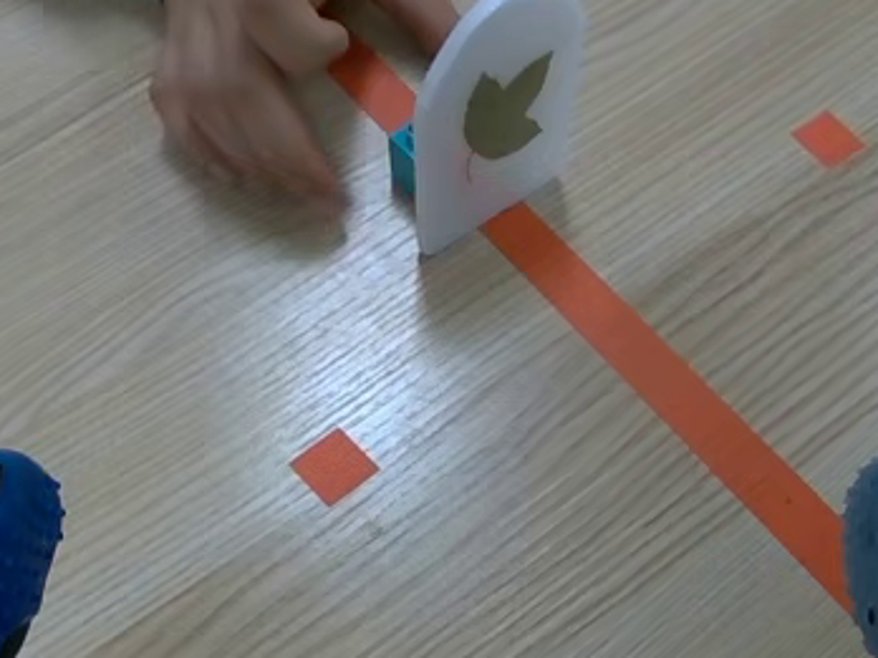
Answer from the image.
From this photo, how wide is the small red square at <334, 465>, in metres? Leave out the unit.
0.021
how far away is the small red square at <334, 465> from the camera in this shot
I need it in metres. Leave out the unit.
0.309
